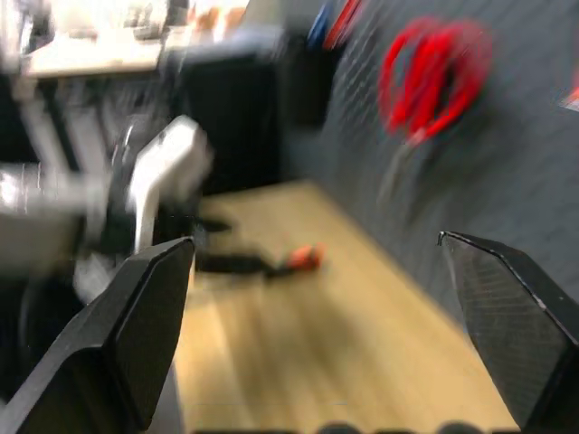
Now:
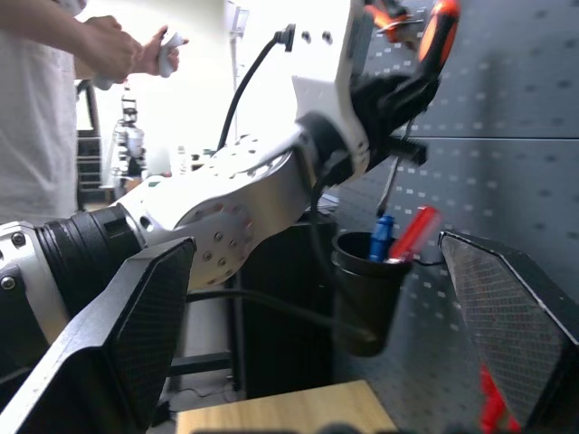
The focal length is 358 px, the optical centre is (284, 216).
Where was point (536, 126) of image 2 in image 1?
out of view
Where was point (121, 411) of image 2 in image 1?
on the gripper
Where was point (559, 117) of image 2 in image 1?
out of view
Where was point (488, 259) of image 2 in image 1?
on the gripper
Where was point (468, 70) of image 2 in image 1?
out of view
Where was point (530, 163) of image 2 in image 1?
out of view
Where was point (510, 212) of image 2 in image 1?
out of view
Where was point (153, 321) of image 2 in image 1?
on the gripper
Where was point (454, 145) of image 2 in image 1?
out of view
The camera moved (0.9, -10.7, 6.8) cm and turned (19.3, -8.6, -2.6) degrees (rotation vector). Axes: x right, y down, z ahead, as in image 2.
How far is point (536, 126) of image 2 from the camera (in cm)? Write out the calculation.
Same point in image 1: out of view, so can't triangulate
Depth by eye ~ 27.4 cm
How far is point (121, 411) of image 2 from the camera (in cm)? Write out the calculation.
Same point in image 1: it moves with the camera, so can't triangulate
Depth by eye ~ 6.6 cm
